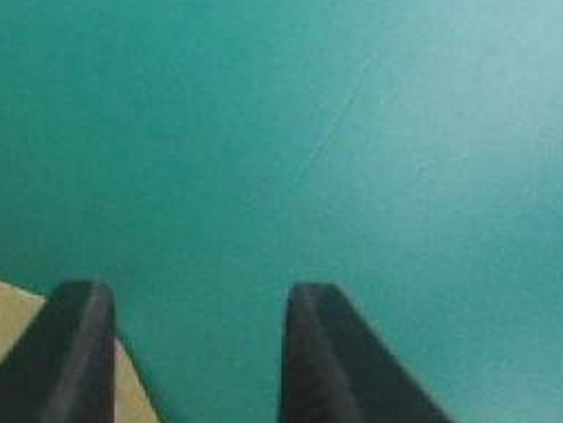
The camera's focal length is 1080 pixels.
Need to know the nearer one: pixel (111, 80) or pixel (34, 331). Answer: Pixel (34, 331)
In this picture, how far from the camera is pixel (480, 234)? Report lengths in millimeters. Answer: 256 millimeters
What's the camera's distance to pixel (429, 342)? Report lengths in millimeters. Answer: 259 millimeters
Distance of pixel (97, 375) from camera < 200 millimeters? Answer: Yes
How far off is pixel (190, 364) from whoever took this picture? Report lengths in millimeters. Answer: 276 millimeters
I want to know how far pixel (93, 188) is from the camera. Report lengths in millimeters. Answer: 283 millimeters
